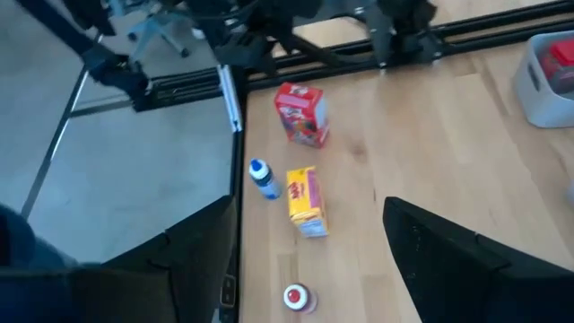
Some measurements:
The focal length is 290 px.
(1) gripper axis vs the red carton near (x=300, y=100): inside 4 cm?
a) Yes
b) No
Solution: a)
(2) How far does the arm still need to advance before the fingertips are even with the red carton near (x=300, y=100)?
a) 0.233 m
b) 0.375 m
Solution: b)
